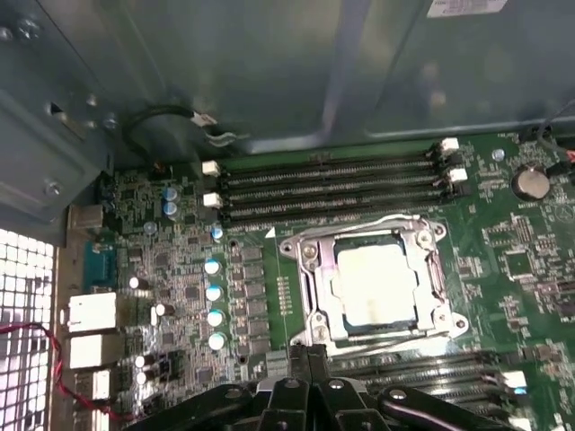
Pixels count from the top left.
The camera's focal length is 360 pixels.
Tell me the distance between point (x=35, y=185) and point (x=353, y=391).
[1] 29.1 centimeters
[2] 58.0 centimeters
[3] 14.6 centimeters
[4] 115.6 centimeters
Answer: 3
Tell me if point (x=353, y=391) is nearer to the camera than 7 centimeters.
[1] Yes
[2] No
Answer: 2
Depth estimate for point (x=559, y=267), please.
[1] 21.7 centimeters
[2] 34.6 centimeters
Answer: 1
Range to point (x=24, y=183)?
[1] 14.1 centimeters
[2] 6.6 centimeters
Answer: 1
What's the distance from my viewpoint to point (x=53, y=318)?
[1] 7.9 centimeters
[2] 78.1 centimeters
[3] 36.4 centimeters
[4] 16.9 centimeters
Answer: 4
Camera-to-point (x=446, y=19) range?
[1] 14.1 centimeters
[2] 8.4 centimeters
[3] 4.9 centimeters
Answer: 1
From where the camera sits, does point (x=366, y=395) lie nearer than point (x=35, y=185)?
[1] Yes
[2] No
Answer: 1
